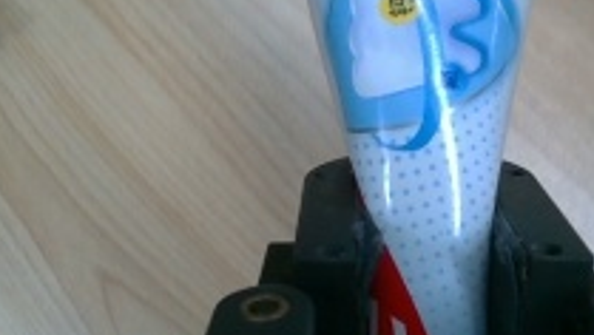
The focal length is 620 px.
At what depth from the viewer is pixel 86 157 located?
0.740ft

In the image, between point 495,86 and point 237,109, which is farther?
point 237,109

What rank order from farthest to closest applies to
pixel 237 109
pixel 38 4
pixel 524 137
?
pixel 38 4, pixel 237 109, pixel 524 137

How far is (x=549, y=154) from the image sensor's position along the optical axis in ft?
0.632

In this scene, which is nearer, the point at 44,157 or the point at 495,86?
the point at 495,86

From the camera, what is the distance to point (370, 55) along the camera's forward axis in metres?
0.079

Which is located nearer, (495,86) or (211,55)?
(495,86)

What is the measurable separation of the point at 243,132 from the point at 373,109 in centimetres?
13.9

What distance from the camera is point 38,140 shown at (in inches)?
9.10

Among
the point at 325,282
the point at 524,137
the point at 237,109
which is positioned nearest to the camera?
the point at 325,282

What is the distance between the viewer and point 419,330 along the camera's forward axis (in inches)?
3.17

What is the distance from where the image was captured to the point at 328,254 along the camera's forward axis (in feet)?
0.251

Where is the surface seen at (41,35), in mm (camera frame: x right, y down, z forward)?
(-95, -50, 242)

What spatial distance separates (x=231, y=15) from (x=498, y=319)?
174mm

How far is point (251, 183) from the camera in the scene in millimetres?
211

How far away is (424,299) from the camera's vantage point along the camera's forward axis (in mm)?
80

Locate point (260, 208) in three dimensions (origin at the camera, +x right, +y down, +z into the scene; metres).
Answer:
(-0.012, 0.014, 0.208)

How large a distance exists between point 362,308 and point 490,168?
25 millimetres

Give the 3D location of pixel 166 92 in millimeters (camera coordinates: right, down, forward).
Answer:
(-46, -27, 226)

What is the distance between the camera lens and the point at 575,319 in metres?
0.071

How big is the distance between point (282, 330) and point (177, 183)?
155 mm

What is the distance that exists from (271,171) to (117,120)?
0.060 meters

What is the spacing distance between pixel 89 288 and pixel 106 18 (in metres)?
0.099
